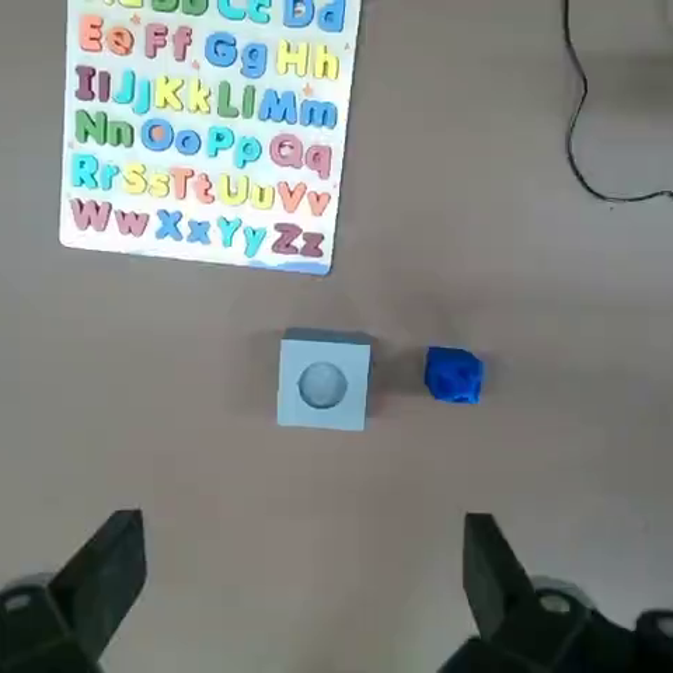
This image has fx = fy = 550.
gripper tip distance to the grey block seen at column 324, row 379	40.7 centimetres.
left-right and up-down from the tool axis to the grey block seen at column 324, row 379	1.1 centimetres left; 3.7 centimetres down.
